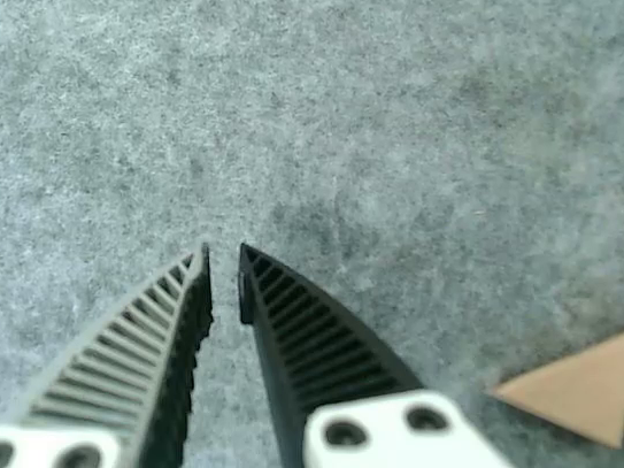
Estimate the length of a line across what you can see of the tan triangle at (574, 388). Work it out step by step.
True size ≈ 2.3 cm
Endpoints: (562, 358), (597, 442)
Apparent size = √((597 − 562)² + (442 − 358)²) = 91 px
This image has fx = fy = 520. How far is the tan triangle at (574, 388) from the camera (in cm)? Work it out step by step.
Distance from the camera = focal length × true size / apparent size = 520 × 2.3 / 91 = 13.1 cm
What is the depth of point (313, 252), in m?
0.157
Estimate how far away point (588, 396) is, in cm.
13.8
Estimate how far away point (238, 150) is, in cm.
16.3
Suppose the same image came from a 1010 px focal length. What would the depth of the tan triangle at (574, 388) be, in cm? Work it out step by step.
Distance from the camera = focal length × true size / apparent size = 1010 × 2.3 / 91 = 25.5 cm
